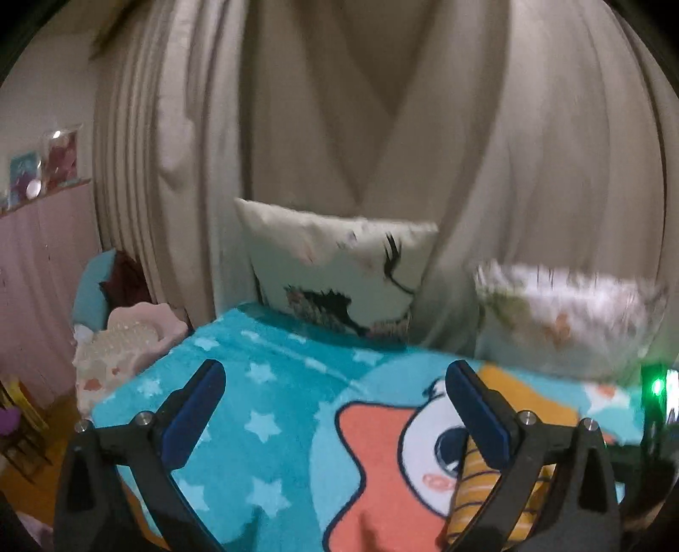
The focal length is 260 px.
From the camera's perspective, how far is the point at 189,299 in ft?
2.38

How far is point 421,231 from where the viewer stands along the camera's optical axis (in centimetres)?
35.1

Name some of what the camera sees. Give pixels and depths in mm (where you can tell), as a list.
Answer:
- blanket (263, 382): 407 mm
- garment (475, 501)

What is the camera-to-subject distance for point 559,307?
0.32 m

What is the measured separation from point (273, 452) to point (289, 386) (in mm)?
128

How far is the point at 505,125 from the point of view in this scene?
293 mm

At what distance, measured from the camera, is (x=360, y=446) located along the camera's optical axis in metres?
0.30

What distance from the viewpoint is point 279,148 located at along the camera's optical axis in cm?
46.4

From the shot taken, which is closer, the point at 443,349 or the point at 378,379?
the point at 378,379

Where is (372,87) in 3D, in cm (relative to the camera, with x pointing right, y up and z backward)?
(6.2, 33.2, -34.6)

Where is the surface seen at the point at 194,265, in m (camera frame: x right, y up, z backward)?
(-0.404, 0.054, -0.667)

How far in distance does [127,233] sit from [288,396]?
44.14 inches

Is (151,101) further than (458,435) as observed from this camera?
Yes

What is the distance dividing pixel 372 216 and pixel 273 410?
36.3cm

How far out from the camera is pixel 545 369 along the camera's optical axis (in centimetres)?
36.3

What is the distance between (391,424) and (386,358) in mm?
151

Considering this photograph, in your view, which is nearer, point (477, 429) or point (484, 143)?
point (477, 429)

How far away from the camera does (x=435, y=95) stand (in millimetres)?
309
